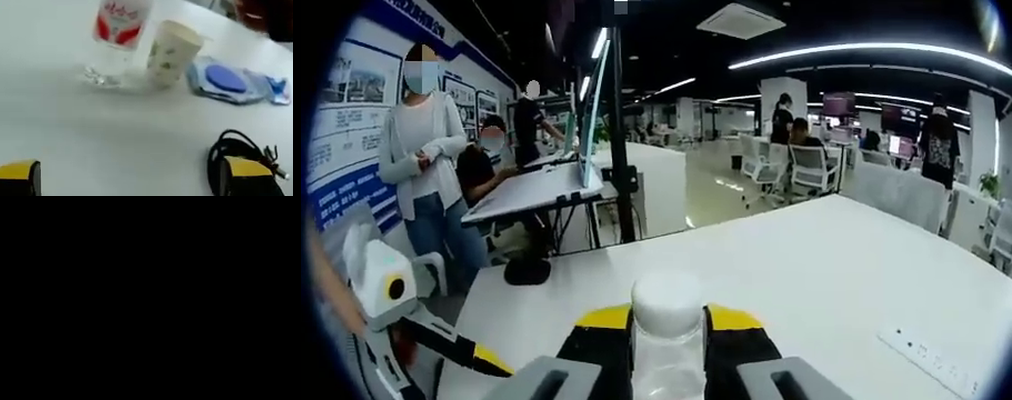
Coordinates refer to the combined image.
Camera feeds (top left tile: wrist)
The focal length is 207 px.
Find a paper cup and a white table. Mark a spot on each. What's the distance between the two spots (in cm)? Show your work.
Paper cup: pixel (171, 52), depth ~ 26.3 cm
White table: pixel (16, 78), depth ~ 21.8 cm
Offset in the image plane ~ 19.1 cm
Depth offset = 26.3 - 21.8 = 4.5 cm
Distance = sqrt(offset in the image plane**2 + depth offset**2) = sqrt(19.1**2 + 4.5**2) = 19.6 cm
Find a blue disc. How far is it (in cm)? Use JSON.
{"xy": [225, 78], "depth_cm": 37.1}
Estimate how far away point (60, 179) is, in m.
0.144
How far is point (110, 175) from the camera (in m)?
0.161
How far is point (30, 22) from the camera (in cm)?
34.0
